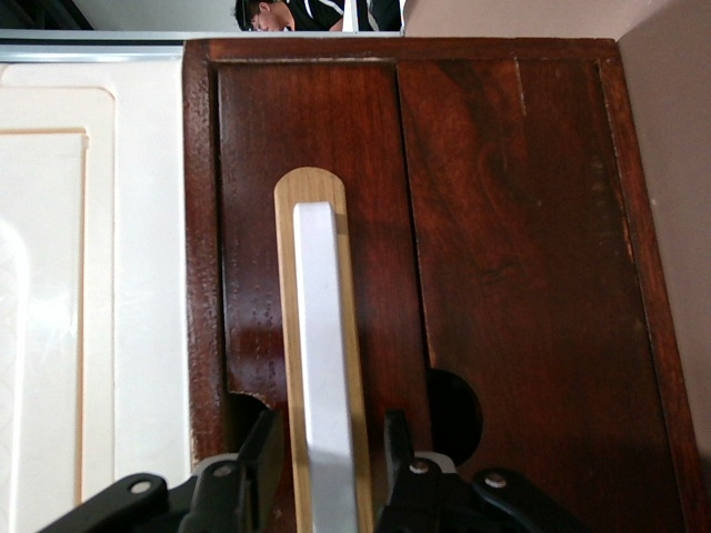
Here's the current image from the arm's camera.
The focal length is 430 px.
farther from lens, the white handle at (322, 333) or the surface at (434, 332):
the surface at (434, 332)
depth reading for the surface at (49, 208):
6.7 inches
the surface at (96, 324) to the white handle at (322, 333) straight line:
3.6 inches
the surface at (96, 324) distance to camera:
6.5 inches
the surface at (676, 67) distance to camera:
7.0 inches
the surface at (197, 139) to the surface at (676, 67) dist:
7.9 inches
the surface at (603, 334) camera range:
7.1 inches
